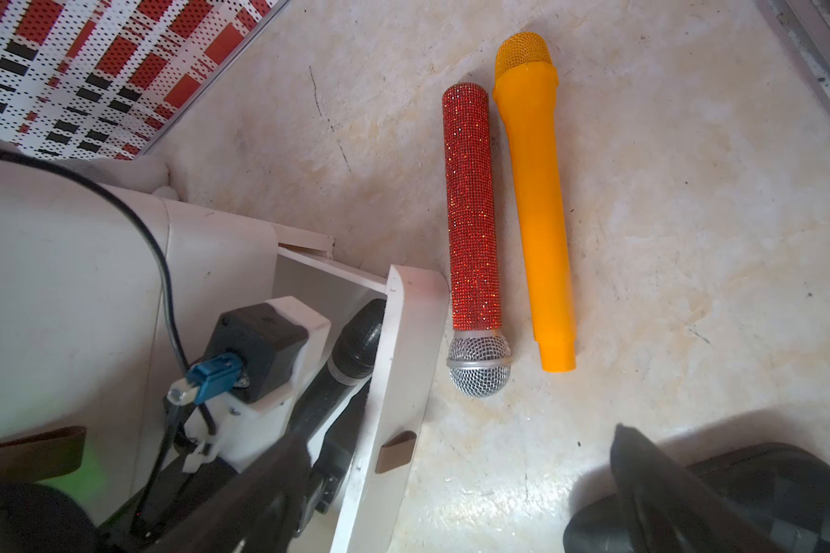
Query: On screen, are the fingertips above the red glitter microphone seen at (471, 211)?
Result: no
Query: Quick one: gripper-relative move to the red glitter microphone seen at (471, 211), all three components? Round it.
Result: 1 centimetre right, 2 centimetres up, 19 centimetres forward
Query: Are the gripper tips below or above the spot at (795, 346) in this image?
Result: below
